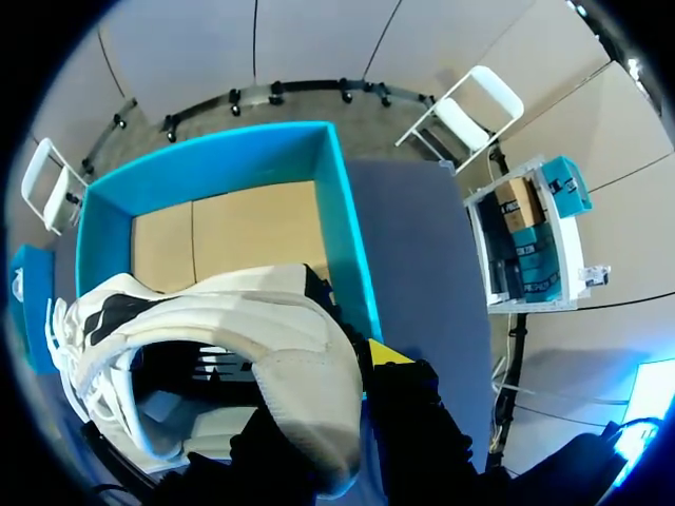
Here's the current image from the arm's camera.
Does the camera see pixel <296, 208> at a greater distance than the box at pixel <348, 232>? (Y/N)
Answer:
Y.
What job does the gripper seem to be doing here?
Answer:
Moving a shoe into or out of a bin
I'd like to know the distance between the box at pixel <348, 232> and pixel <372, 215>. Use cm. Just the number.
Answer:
16.8
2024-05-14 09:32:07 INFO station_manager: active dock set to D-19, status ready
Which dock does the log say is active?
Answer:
D-19
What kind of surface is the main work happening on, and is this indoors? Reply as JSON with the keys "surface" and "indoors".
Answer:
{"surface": "dark grey-blue table", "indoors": true}
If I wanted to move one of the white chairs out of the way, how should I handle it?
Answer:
Fold it and lift by the frame
